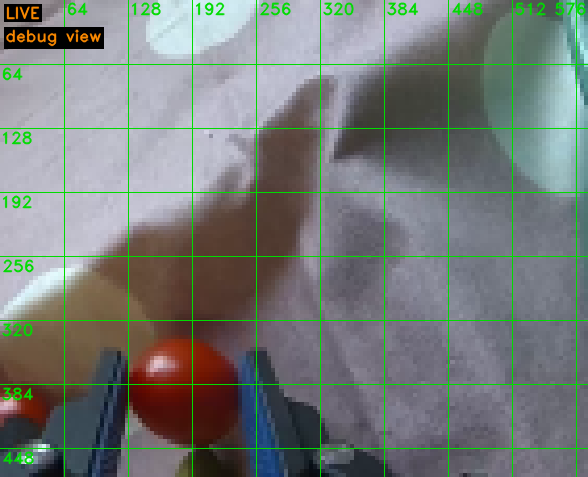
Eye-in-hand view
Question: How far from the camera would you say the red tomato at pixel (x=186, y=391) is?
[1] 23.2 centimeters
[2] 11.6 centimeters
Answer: [2]

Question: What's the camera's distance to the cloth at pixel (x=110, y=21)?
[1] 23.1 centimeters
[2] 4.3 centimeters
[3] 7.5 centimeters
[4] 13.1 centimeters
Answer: [1]

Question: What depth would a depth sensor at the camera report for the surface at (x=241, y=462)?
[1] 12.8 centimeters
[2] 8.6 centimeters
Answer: [1]

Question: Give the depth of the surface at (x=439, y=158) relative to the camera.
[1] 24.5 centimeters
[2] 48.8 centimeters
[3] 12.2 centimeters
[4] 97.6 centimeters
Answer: [3]

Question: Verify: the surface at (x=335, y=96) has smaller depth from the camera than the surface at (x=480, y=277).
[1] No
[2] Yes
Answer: [1]

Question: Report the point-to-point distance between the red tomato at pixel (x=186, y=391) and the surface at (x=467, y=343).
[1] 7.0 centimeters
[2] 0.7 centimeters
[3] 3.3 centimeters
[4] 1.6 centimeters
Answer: [1]

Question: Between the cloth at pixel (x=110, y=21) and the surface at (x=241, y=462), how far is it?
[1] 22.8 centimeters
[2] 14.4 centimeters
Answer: [1]

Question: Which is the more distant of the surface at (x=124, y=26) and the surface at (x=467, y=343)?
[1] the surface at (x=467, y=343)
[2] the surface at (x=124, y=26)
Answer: [2]

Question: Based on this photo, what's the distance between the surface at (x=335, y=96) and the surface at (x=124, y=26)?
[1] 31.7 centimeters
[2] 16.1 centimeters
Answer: [2]

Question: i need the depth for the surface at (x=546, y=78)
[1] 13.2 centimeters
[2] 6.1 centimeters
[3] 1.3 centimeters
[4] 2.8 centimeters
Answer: [1]

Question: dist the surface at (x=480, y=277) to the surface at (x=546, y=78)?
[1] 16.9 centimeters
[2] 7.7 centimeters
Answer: [2]

